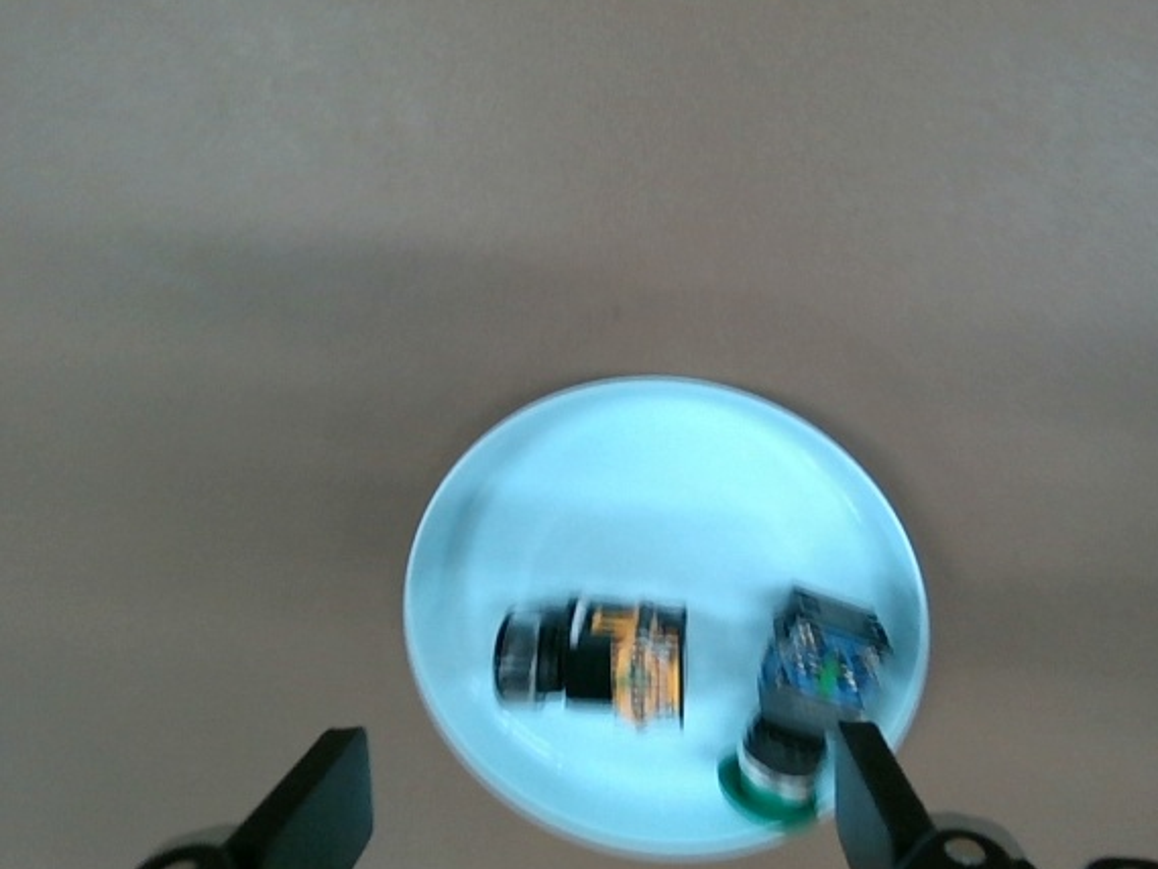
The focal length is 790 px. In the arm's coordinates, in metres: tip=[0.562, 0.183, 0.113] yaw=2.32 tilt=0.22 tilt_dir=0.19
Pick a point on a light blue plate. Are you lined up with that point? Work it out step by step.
Light blue plate: at (684, 493)
Spot straight below the gripper: (668, 524)
Gap right in the picture ≈ 0.007 m
Gap up in the picture ≈ 0.012 m
Picture right, in the arm's axes = (cos(yaw), sin(yaw)) = (cos(2.32), sin(2.32)) = (-0.681, 0.732)
Picture up, in the arm's axes = (-sin(yaw), cos(yaw)) = (-0.732, -0.681)
Move = gap right * picture right + gap up * picture up = 0.007 * (-0.681, 0.732) + 0.012 * (-0.732, -0.681) = (-0.014, -0.003) m
New position = tip + move = (0.562, 0.183) + (-0.014, -0.003) = (0.548, 0.180) m
Length of the move = sqrt((-0.014)^2 + (-0.003)^2) = 0.014 m
Lined up (within 0.02 m)? 0.014 < 0.02, so yes
